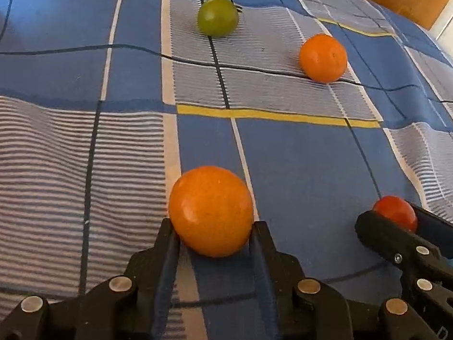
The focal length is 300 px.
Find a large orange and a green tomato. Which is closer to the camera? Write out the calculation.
Large orange: at (211, 203), depth: about 10.3 cm
Green tomato: at (219, 16), depth: about 21.0 cm
Depths: 10.3 < 21.0
Answer: large orange
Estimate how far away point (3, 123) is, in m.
0.133
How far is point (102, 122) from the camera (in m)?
0.152
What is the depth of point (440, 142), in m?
0.230
